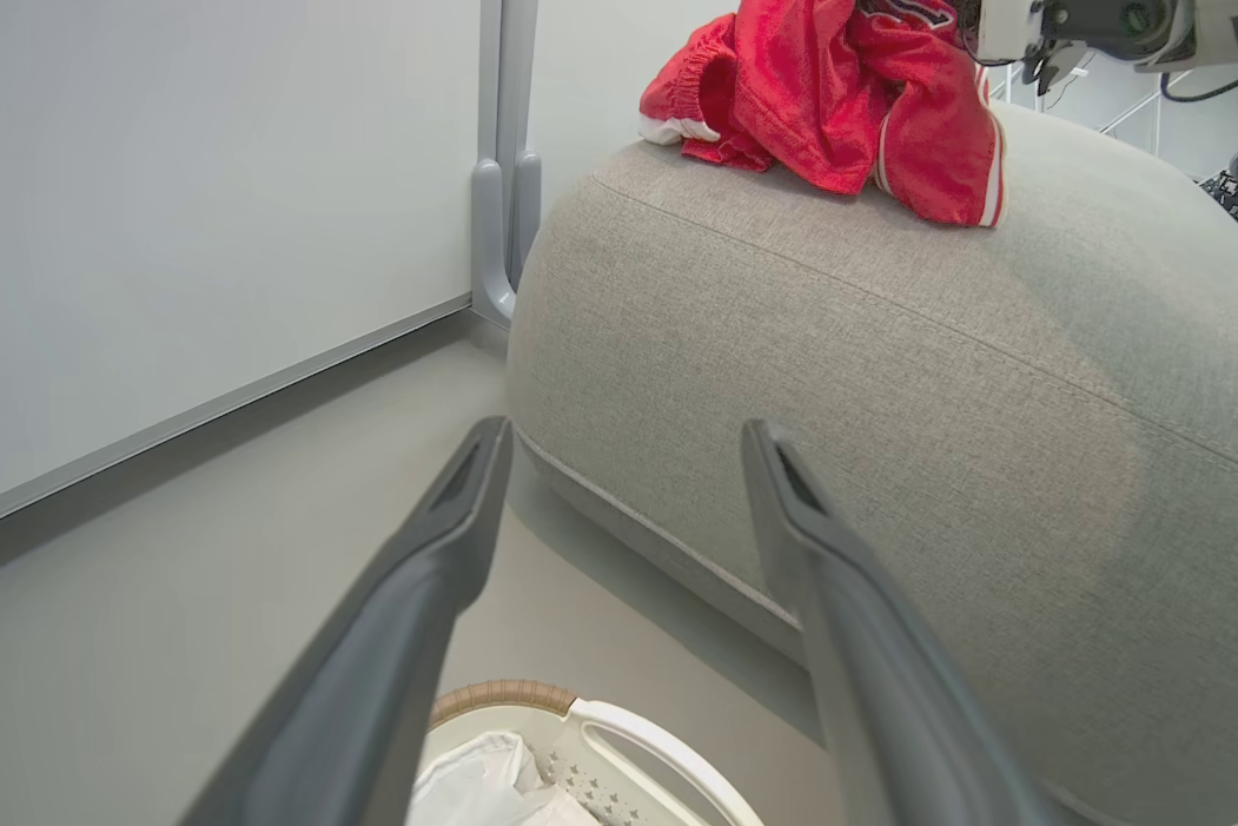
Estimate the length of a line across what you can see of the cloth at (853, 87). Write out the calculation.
Real span: about 19.1 cm
Edge pixels: (687, 44), (999, 126)
Span in pixels = sqrt((999 - 687)^2 + (126 - 44)^2) = 323 px
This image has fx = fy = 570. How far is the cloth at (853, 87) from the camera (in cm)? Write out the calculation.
Distance from the camera = focal length * real span / span in pixels = 570 * 19.1 / 323 = 33.7 cm
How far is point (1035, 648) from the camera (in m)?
0.296
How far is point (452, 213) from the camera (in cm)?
64.8
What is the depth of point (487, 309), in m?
0.730
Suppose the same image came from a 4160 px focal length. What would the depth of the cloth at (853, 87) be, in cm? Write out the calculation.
Distance from the camera = focal length * real span / span in pixels = 4160 * 19.1 / 323 = 246.0 cm
